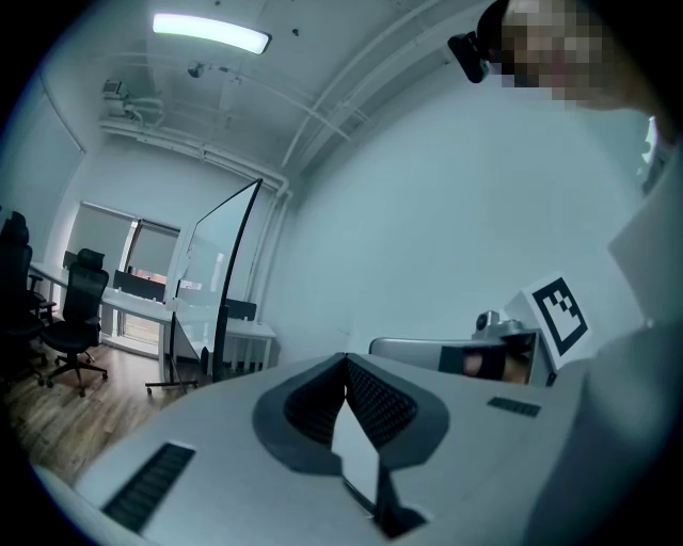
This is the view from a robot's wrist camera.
**So how far away from us is the whiteboard in this picture, in metres? It may not be in the frame, in which case answer 'not visible'.**
about 0.57 m

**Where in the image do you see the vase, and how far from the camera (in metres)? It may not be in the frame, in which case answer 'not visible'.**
not visible

